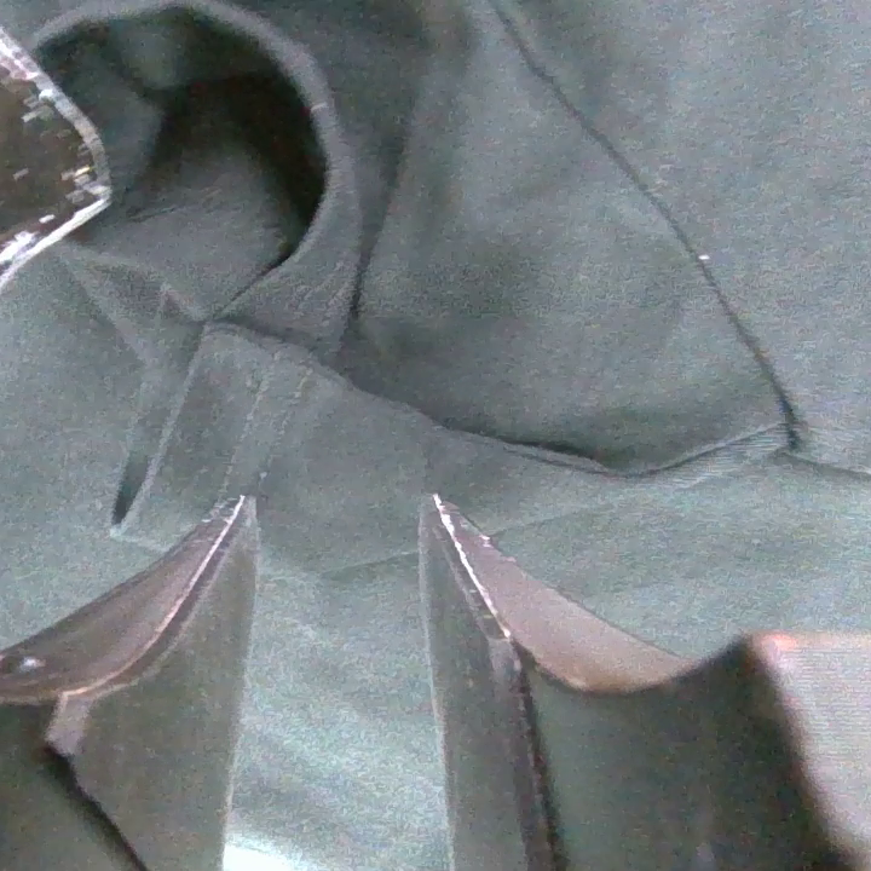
Do I correct left or right to get aligned with the black cloth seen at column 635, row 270?
Answer: Right
how far ahead of the gripper tips is the black cloth along its axis
Give it in centimetres.
Answer: 3.0 centimeters
